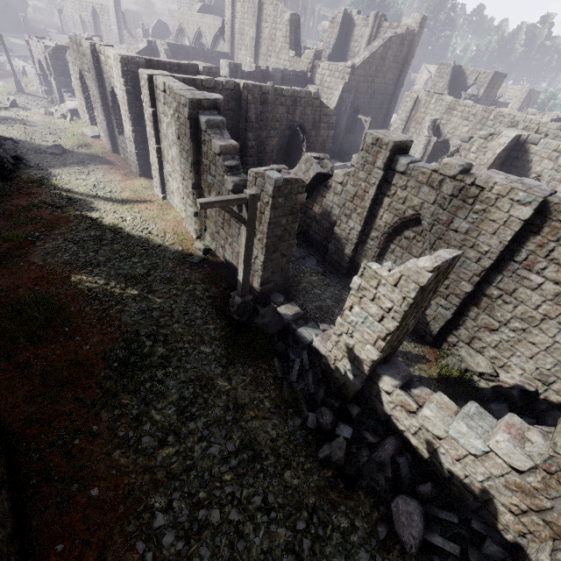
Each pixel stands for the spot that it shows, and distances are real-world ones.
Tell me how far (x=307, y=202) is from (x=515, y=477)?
12.4 metres

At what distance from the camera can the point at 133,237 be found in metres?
12.9

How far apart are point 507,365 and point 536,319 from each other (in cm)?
192

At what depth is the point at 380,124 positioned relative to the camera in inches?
1342

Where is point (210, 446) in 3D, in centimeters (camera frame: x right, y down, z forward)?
(-168, 400, 675)

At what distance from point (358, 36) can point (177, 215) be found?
34583 millimetres

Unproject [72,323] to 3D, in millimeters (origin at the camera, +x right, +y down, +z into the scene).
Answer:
(-6483, 1351, 8734)

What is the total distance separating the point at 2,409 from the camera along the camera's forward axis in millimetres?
6574

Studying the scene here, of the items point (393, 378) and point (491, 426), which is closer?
point (491, 426)

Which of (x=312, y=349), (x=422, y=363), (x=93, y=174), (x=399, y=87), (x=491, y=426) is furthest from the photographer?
(x=399, y=87)

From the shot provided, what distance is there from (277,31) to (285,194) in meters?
33.0

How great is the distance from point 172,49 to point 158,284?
34666 mm

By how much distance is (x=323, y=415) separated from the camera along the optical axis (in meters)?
7.23

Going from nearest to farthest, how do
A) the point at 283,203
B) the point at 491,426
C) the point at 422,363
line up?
the point at 491,426 → the point at 283,203 → the point at 422,363

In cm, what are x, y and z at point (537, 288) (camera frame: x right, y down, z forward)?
(736, 24, 802)

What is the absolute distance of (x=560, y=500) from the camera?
4633 millimetres

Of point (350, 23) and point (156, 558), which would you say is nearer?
point (156, 558)

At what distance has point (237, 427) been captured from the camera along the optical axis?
721cm

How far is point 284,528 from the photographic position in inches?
229

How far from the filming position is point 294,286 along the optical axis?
12.2 m

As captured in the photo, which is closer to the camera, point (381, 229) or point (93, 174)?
point (381, 229)

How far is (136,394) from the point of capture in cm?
736

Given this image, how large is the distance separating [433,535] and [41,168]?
24.0 meters
